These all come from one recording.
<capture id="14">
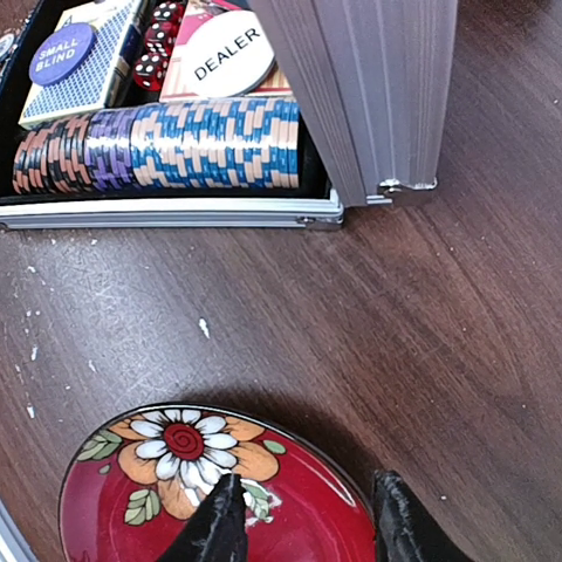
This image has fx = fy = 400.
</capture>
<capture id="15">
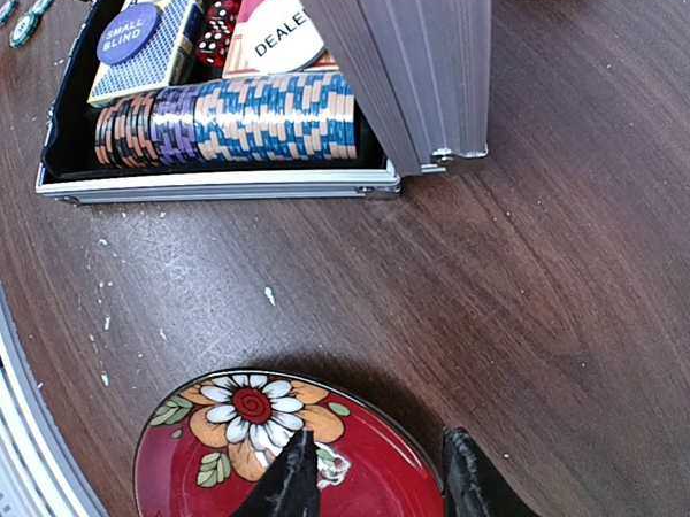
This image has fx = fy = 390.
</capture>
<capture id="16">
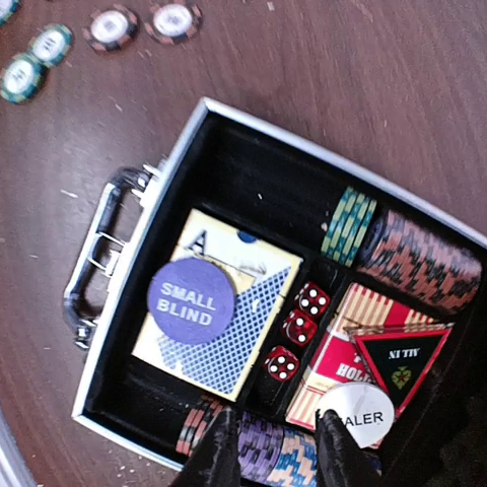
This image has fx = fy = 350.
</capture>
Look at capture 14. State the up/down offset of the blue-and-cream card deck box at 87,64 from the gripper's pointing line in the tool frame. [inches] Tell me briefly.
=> Roughly 4.9in up.
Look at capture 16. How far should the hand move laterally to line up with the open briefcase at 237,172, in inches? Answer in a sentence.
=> I'd say 0.9in left.
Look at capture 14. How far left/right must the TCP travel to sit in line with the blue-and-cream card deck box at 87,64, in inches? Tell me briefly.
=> 4.8in left.
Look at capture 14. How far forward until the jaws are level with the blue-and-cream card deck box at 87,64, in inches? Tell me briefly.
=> Around 5.7in to go.
